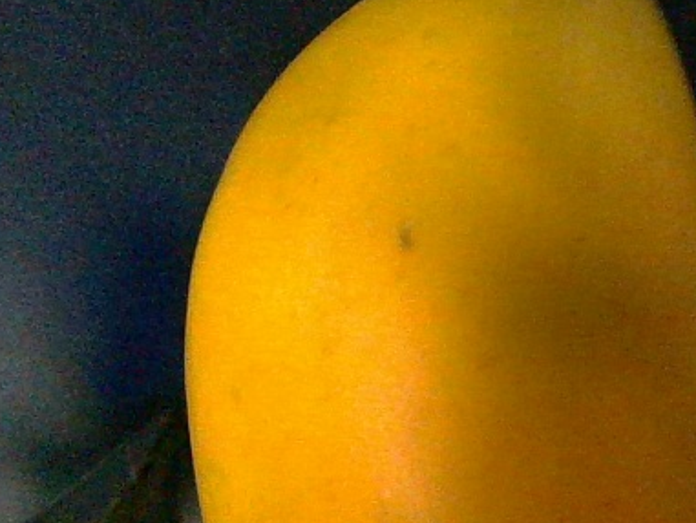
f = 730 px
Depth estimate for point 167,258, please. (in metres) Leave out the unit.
0.102
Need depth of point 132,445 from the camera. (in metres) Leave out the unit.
0.089
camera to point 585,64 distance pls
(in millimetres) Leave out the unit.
66
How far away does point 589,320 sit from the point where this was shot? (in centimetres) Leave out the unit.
6.1
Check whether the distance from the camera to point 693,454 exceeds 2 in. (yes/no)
Yes.
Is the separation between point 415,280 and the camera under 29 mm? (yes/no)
No.
